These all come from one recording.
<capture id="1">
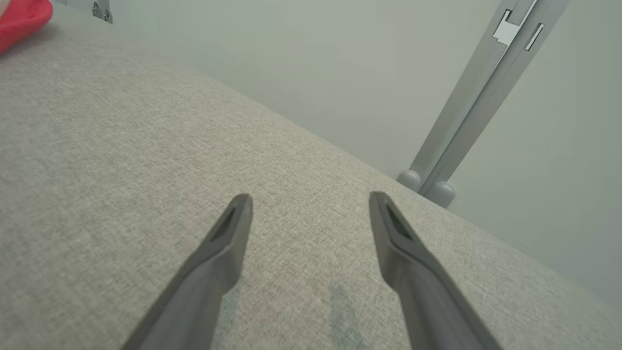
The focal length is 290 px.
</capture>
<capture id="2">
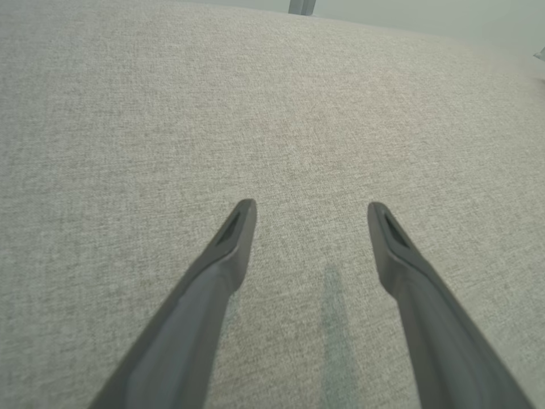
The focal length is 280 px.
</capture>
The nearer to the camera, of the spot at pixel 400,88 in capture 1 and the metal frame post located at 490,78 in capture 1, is the metal frame post located at 490,78 in capture 1.
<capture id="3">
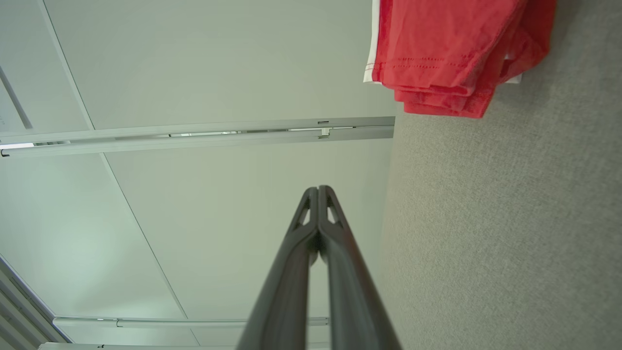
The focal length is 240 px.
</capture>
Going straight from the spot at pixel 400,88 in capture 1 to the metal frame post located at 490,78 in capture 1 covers five inches.
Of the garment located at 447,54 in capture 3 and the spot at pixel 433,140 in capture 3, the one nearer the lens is the garment located at 447,54 in capture 3.
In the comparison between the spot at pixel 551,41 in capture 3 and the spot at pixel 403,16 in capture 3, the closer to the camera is the spot at pixel 551,41 in capture 3.
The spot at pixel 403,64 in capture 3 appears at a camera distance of six inches.
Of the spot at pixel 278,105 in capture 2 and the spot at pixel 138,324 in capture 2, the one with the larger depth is the spot at pixel 278,105 in capture 2.
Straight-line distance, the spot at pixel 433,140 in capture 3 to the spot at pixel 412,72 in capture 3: four inches.
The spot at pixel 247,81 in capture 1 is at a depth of twenty-five inches.
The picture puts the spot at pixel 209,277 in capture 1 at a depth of three inches.
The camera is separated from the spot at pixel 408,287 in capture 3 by thirteen inches.
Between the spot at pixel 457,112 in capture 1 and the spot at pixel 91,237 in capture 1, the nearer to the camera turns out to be the spot at pixel 91,237 in capture 1.
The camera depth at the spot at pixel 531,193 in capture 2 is seven inches.
